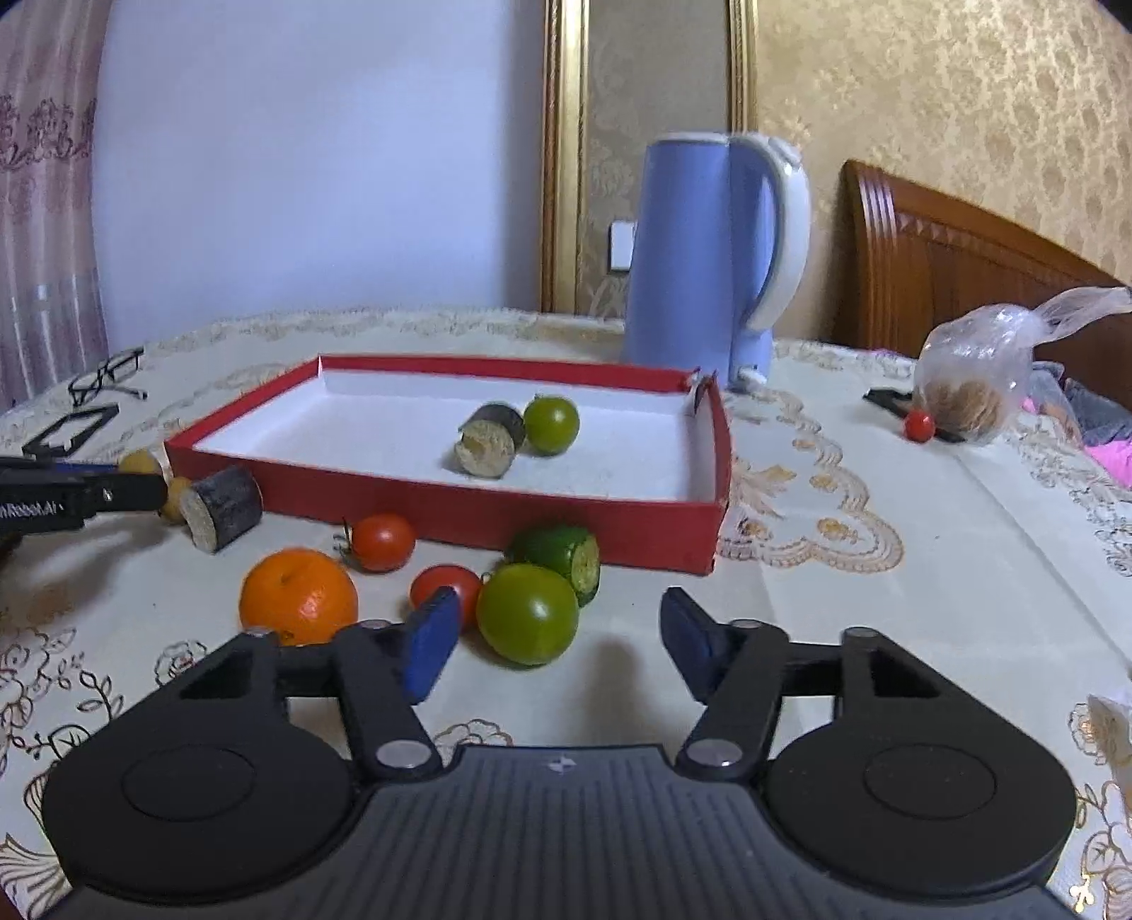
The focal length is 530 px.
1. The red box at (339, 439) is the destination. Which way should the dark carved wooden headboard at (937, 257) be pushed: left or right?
left
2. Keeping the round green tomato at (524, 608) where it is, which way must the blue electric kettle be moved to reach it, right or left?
left
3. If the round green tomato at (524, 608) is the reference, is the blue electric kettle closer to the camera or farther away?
farther
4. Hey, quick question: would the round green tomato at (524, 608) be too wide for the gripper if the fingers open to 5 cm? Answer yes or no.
No
